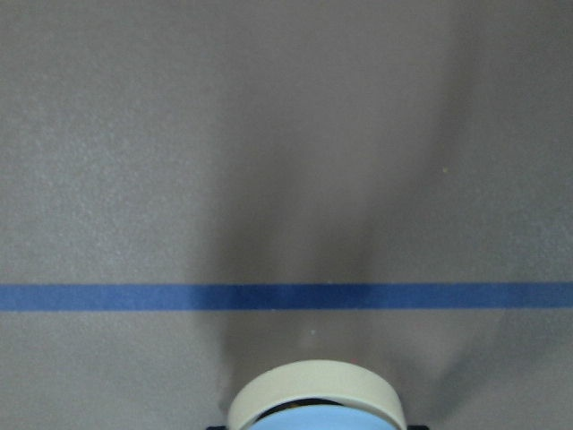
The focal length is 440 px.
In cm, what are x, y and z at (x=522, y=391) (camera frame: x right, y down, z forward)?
(6.4, 5.7, 14.1)

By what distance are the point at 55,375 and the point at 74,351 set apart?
0.013 metres

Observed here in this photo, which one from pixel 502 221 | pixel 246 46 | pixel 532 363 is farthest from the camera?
pixel 532 363

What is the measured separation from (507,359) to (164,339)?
0.338ft

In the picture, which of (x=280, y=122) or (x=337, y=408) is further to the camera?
(x=337, y=408)

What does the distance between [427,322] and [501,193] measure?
43 millimetres

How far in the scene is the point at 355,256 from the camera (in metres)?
0.114

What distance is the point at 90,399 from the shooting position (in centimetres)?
13.7

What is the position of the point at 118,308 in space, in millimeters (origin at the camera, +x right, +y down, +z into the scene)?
(-57, 26, 120)

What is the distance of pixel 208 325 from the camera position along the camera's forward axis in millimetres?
124

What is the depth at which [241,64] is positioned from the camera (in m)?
0.090

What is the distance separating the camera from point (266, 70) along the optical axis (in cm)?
9.1

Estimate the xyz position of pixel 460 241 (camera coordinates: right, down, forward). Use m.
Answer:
(0.035, 0.007, 0.113)

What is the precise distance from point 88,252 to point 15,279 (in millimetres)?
23

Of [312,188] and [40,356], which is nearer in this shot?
[312,188]

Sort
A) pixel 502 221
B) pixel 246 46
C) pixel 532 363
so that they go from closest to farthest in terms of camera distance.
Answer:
pixel 246 46 → pixel 502 221 → pixel 532 363

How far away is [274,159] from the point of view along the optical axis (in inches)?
3.96

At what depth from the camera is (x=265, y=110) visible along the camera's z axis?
0.095 metres

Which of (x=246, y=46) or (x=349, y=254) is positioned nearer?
(x=246, y=46)

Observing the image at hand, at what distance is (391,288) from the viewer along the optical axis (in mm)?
119

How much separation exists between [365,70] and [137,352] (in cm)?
10.2

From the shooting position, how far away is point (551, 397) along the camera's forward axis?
14.3 centimetres
